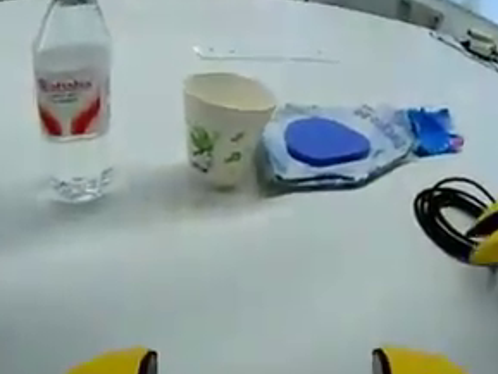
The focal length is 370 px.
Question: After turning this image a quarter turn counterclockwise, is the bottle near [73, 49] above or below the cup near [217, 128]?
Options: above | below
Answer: below

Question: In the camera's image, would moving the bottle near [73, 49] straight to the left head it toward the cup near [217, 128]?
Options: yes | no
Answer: no

